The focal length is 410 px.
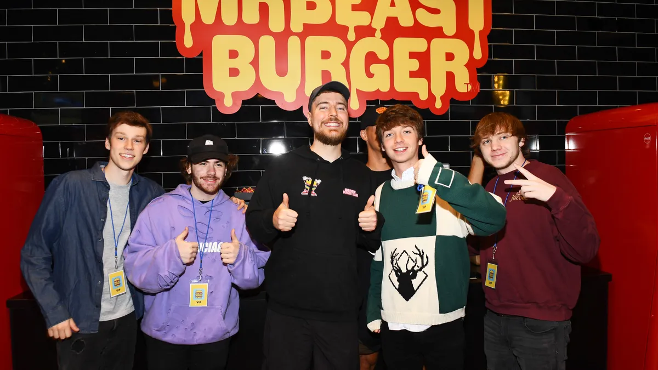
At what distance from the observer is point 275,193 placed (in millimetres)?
1924

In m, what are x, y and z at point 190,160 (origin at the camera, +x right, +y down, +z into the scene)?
(-0.68, -0.12, 2.02)

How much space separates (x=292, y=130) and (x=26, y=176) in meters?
1.70

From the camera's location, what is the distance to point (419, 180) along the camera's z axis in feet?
5.15

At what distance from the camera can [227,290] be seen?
6.40 feet

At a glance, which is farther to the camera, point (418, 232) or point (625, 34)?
point (625, 34)

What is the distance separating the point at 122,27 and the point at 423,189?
259cm

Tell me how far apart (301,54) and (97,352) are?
2.23 metres

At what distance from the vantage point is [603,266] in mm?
2602

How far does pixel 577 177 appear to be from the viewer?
2.79m

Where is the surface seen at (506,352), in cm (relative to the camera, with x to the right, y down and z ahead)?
(83, 78, 191)

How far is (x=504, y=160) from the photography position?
1969 mm

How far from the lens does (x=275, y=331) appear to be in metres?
1.82

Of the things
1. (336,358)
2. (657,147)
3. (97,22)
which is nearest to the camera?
(336,358)

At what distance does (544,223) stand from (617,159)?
1037mm

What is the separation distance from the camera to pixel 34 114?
2924 mm

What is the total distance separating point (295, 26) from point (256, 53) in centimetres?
35

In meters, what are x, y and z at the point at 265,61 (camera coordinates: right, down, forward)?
(-0.46, -0.90, 2.97)

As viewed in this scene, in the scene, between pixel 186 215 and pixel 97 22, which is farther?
pixel 97 22

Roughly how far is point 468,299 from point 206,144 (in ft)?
5.49

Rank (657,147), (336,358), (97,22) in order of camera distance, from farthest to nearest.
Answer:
1. (97,22)
2. (657,147)
3. (336,358)

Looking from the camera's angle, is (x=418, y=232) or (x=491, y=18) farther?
(x=491, y=18)

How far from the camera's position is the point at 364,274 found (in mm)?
2154
